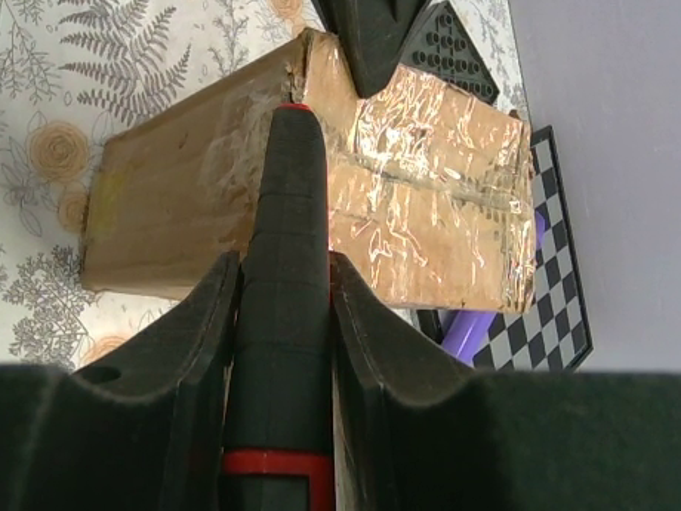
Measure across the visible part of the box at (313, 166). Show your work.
Real size ≈ 26.0 cm
Opposite edges: (104, 158), (530, 176)
Size in the image = √((530 - 104)² + (176 - 158)²) = 426 px
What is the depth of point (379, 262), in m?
0.25
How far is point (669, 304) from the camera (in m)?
0.71
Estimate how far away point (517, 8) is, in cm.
75.6
